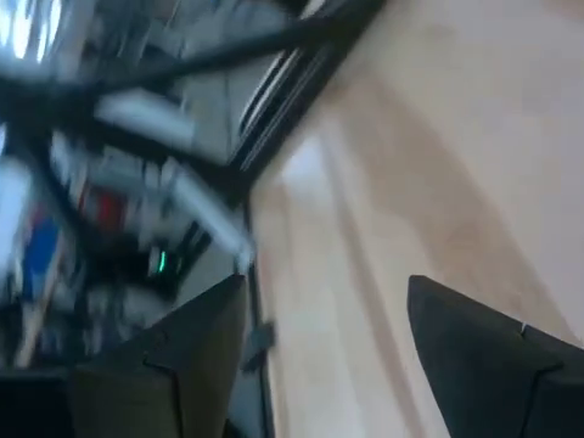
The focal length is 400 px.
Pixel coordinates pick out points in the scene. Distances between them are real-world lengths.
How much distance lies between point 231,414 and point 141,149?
29.6 centimetres

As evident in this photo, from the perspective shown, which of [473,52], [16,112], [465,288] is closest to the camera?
[465,288]

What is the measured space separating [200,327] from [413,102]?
268 mm

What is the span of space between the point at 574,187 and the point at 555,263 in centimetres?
3.6

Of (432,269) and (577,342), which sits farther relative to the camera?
(432,269)

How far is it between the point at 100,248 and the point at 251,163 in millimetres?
279

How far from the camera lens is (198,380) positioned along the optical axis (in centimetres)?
6.9

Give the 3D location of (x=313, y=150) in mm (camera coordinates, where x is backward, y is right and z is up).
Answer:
(-398, 21, 69)

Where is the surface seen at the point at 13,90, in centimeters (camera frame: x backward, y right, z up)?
(-37.0, -26.4, 12.2)

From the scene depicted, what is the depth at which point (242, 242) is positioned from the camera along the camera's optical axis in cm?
44.3

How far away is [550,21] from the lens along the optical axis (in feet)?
0.71

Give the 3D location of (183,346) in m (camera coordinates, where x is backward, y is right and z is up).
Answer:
(-0.065, -0.018, -0.021)

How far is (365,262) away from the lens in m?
0.28

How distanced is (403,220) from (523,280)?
3.55 inches

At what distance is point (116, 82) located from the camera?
38.6 centimetres

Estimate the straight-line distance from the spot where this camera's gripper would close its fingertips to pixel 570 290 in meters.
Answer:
0.13

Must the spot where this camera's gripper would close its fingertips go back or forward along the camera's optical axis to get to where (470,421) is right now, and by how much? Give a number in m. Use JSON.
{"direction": "back", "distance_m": 0.033}

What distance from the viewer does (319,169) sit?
37.8 centimetres

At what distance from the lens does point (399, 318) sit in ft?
0.80

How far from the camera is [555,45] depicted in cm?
21.0

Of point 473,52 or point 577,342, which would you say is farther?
point 473,52

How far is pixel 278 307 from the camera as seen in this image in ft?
1.20

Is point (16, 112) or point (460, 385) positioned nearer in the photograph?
point (460, 385)

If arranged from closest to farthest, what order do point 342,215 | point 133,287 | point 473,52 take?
point 473,52
point 342,215
point 133,287

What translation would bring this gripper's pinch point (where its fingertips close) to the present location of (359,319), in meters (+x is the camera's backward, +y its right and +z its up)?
(-0.163, 0.037, -0.050)

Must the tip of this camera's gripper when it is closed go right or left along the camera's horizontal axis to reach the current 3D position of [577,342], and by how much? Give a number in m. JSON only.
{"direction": "right", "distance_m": 0.108}

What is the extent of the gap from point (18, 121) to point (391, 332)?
1.313ft
